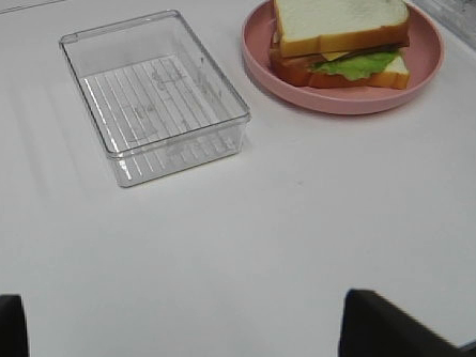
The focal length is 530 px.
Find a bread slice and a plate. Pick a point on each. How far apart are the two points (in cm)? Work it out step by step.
Bread slice: pixel (329, 18), depth ≈ 53.6 cm
Plate: pixel (423, 56), depth ≈ 56.0 cm
Gap in the image plane ≈ 10.9 cm
Depth gap = 56.0 - 53.6 = 2.4 cm
Total distance = sqrt(gap in the image plane^2 + depth gap^2) = sqrt(10.9^2 + 2.4^2) = 11.2 cm
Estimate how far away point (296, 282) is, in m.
0.41
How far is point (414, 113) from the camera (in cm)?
52.9
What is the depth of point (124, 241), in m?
0.44
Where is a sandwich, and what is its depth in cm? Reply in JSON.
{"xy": [339, 36], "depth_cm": 52.2}
